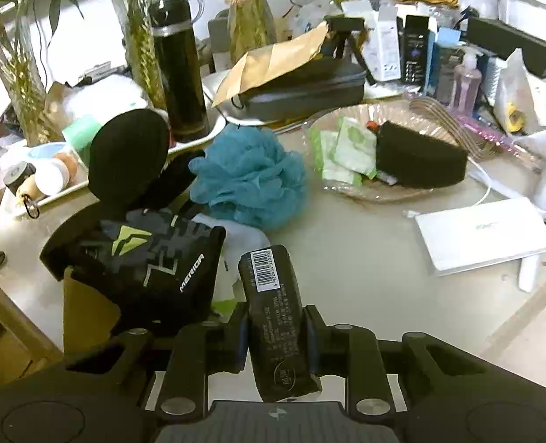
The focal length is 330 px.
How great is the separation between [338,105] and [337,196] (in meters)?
0.199

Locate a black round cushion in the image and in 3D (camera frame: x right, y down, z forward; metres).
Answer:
(129, 153), at (-0.154, -0.074, 0.328)

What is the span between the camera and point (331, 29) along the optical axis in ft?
1.908

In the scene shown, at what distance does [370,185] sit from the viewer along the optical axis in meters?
0.409

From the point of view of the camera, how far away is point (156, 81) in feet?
1.856

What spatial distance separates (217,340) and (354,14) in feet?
2.295

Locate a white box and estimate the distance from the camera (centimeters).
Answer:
(483, 233), 30.7 centimeters

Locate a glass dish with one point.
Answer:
[408,118]

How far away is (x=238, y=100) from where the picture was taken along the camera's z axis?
516 mm

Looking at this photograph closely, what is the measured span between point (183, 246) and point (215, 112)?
350 mm

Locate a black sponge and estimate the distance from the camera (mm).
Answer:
(419, 155), 369 mm

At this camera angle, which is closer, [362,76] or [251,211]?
[251,211]

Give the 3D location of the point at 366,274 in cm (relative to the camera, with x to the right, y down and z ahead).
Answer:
(9.5, 5.4, 32.5)

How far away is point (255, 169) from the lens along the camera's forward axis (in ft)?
1.081

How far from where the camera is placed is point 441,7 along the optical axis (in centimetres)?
62.5

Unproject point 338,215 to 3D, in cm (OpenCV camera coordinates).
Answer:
(7.7, -0.7, 38.6)

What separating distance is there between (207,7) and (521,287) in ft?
3.761

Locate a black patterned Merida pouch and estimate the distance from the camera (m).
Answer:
[144,261], 0.277 m

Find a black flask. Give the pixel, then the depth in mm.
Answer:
(180, 67), 446 mm

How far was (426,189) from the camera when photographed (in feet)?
1.247

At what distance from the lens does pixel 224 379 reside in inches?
10.16

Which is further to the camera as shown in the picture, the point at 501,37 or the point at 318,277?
the point at 501,37

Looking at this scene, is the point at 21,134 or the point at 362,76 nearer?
the point at 362,76
